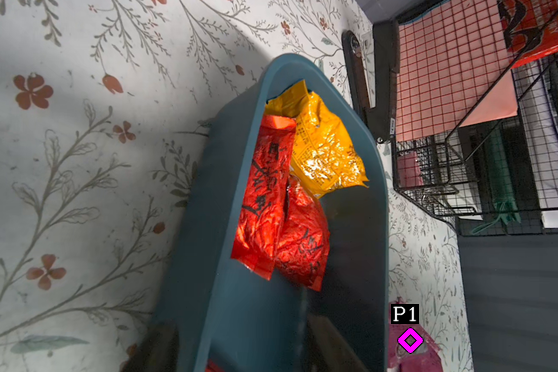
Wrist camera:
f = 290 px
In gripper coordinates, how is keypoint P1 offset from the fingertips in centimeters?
right: 16.0; down: 16.3; forward: 10.8

